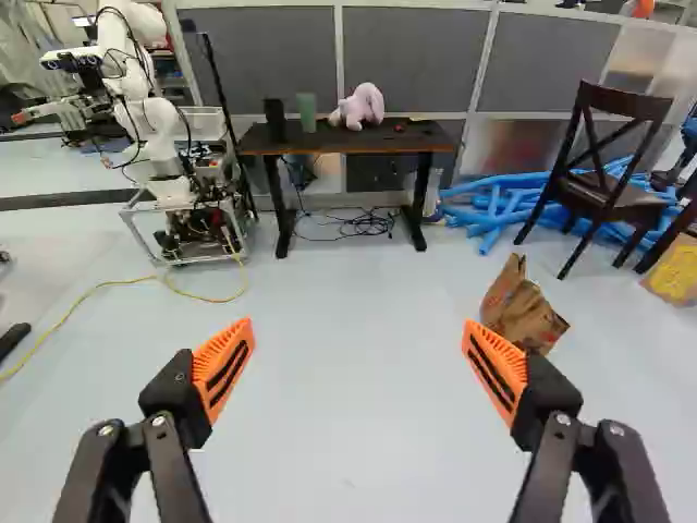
From the viewpoint of this photo, the spot at (401, 13) is 1.37 metres away.
The actual distance between the spot at (349, 199) and the spot at (66, 382) is close to 1.86 metres.
Relative to the camera, the spot at (349, 199) is deeper than the spot at (66, 382) by 1.08 metres.
Of the spot at (445, 189) and the spot at (398, 259), the more distant from the viewpoint is the spot at (445, 189).
The spot at (583, 39) lies at roughly 1.55 metres from the camera.
From the lens, the spot at (342, 257) is about 1.65 metres away.
The direct distance between the spot at (342, 257) and the spot at (398, 259) works out to 0.35 metres.
